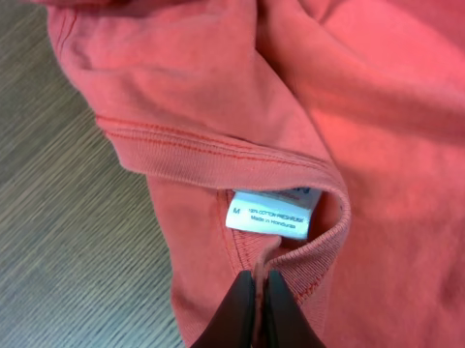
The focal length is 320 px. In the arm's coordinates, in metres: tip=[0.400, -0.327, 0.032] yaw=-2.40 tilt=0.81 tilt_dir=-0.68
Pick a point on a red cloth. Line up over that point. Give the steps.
Red cloth: at (390, 102)
Going straight down, the gripper lands at: (273, 286)
Error right in the picture ≈ 0.053 m
Error up in the picture ≈ 0.076 m
Picture right, in the arm's axes = (cos(yaw), sin(yaw)) = (cos(-2.40), sin(-2.40)) = (-0.737, -0.675)
Picture up, in the arm's axes = (-sin(yaw), cos(yaw)) = (0.675, -0.737)
Move = error right * picture right + error up * picture up = 0.053 * (-0.737, -0.675) + 0.076 * (0.675, -0.737) = (0.012, -0.092) m
Target = tip + move = (0.400, -0.327) + (0.012, -0.092) = (0.412, -0.419) m
Length of the move = sqrt(0.012^2 + (-0.092)^2) = 0.093 m
Lined up to begin with (within 0.02 m)? 0.093 >= 0.02, so no
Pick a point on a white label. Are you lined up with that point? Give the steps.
White label: at (265, 212)
Going straight down, the gripper lands at: (273, 286)
Error right in the picture ≈ -0.002 m
Error up in the picture ≈ 0.028 m
Picture right, in the arm's axes = (cos(yaw), sin(yaw)) = (cos(-2.40), sin(-2.40)) = (-0.737, -0.675)
Picture up, in the arm's axes = (-sin(yaw), cos(yaw)) = (0.675, -0.737)
Move = error right * picture right + error up * picture up = -0.002 * (-0.737, -0.675) + 0.028 * (0.675, -0.737) = (0.020, -0.019) m
Target = tip + move = (0.400, -0.327) + (0.020, -0.019) = (0.420, -0.346) m
Length of the move = sqrt(0.020^2 + (-0.019)^2) = 0.028 m
Lined up (within 0.02 m)? 0.028 >= 0.02, so no
